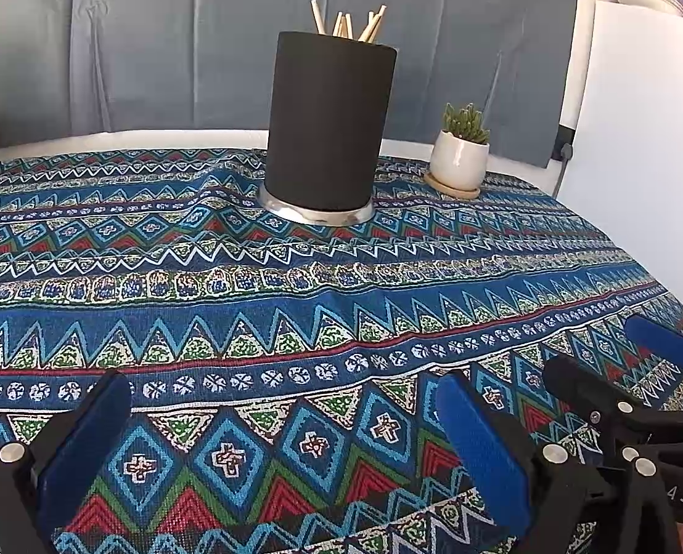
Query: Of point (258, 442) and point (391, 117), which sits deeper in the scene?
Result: point (391, 117)
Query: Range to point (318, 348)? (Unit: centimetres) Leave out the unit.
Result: 20.5
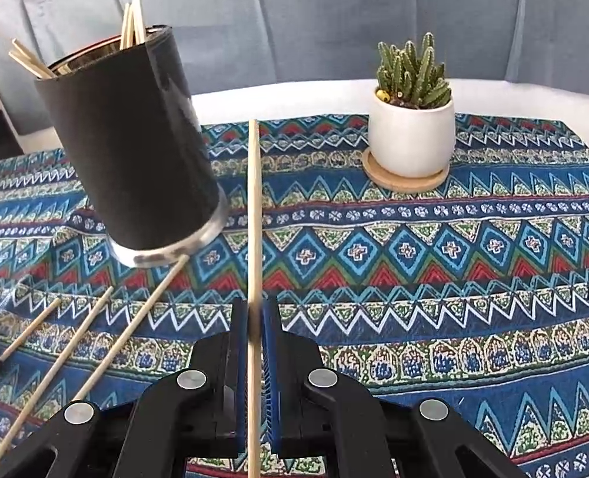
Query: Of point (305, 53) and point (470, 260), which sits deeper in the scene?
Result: point (305, 53)
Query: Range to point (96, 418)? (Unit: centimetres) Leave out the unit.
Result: 5.9
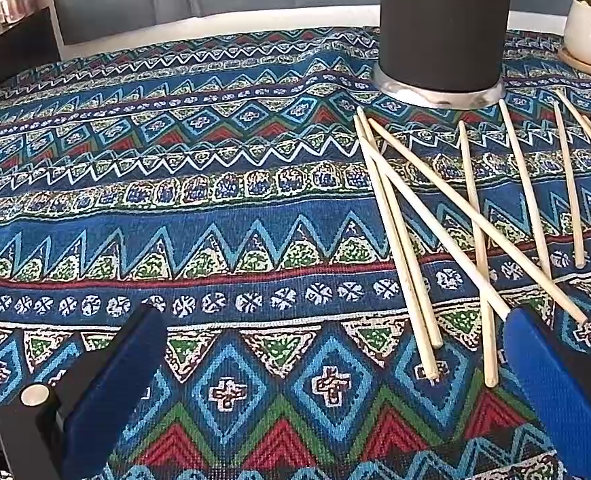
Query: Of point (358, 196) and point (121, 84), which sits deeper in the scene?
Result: point (121, 84)
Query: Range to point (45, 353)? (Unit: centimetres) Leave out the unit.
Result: 15.7
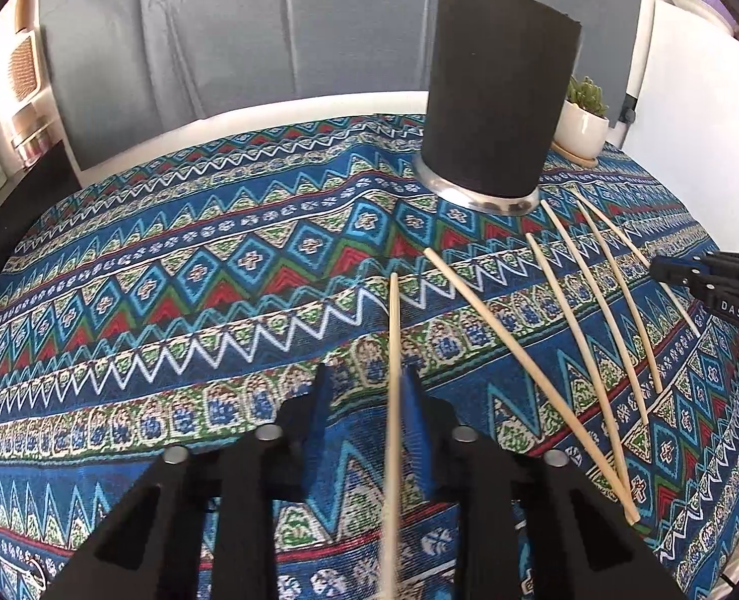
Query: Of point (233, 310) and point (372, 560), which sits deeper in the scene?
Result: point (233, 310)
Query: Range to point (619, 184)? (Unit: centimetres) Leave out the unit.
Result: 29.7
